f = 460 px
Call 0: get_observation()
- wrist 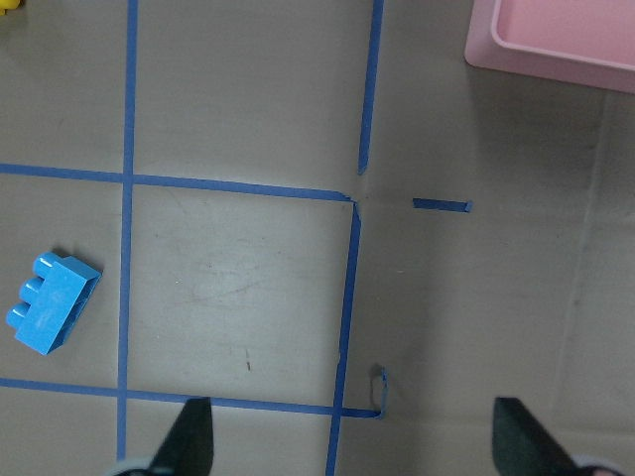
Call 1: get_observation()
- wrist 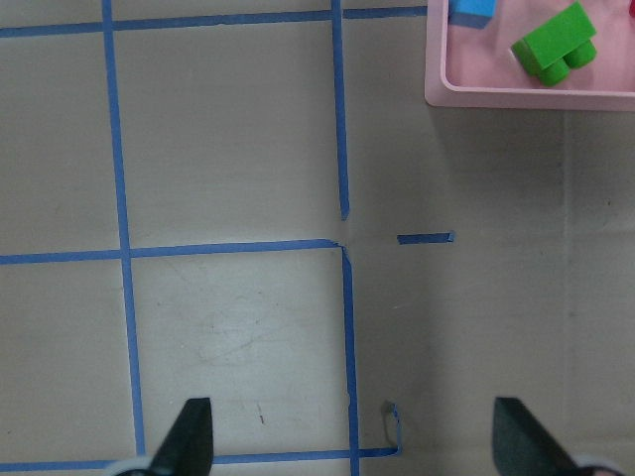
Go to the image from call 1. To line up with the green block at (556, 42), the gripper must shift right.
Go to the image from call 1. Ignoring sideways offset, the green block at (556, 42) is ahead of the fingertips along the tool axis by 31.0 cm.
